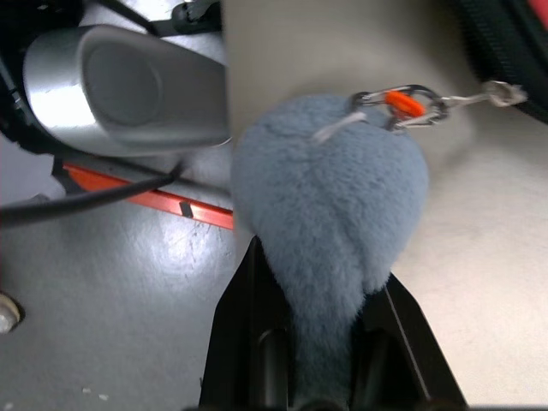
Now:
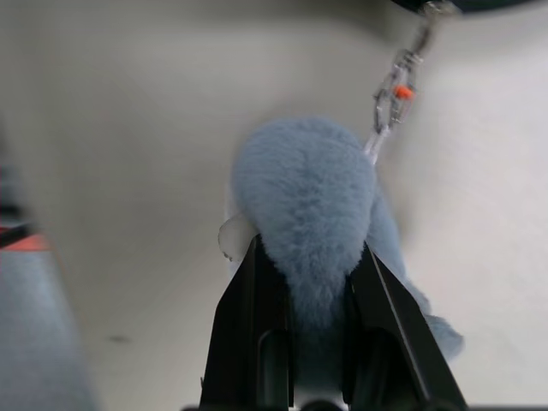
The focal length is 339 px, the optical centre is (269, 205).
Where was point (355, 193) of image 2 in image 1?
moved
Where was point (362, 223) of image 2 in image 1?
moved
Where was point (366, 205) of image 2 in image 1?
moved
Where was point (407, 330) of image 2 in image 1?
on the gripper
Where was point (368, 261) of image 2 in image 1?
on the gripper
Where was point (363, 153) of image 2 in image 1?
moved
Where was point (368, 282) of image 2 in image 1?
on the gripper
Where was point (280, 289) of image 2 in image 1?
on the gripper
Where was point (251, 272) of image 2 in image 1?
on the gripper
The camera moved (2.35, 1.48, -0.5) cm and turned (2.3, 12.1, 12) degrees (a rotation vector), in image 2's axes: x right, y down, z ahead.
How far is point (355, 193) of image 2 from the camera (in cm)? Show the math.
Same point in image 1: it moved, so can't triangulate
Estimated depth ~ 7.3 cm
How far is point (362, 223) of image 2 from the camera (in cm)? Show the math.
Same point in image 1: it moved, so can't triangulate
Estimated depth ~ 7.2 cm
